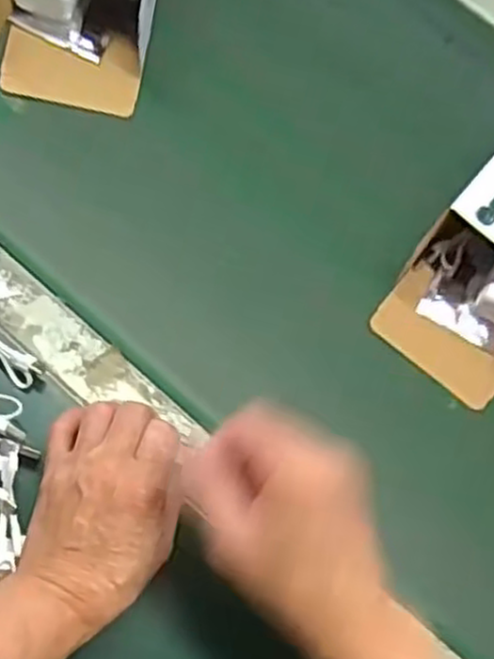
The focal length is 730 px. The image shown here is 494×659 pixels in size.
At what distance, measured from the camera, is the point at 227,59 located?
606 millimetres

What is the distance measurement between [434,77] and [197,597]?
0.442m

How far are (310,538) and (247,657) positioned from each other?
11.5 cm

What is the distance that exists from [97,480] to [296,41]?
394mm

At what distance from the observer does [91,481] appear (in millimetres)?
367

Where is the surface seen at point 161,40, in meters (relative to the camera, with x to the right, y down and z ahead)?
(-0.069, -0.206, 0.592)

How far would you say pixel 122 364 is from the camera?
44.8 centimetres

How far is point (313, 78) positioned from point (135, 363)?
0.937 ft

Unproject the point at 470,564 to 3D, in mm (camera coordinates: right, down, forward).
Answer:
(174, 187, 572)

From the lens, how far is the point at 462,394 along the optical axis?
1.647 feet

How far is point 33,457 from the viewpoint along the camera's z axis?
404 millimetres

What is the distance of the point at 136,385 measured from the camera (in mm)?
447

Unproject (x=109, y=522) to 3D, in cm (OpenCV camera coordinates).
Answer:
(-7.1, 10.0, 35.8)

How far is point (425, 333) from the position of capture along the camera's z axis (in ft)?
1.684

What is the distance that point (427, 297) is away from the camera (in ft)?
1.721

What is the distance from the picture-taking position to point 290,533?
31.3cm
